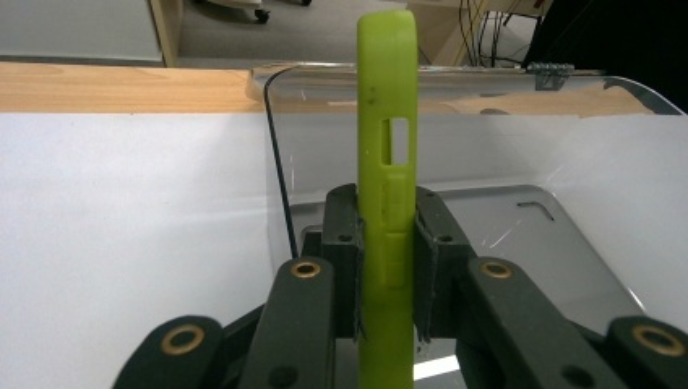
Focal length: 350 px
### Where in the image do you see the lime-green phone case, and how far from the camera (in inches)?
(388, 203), 4 inches

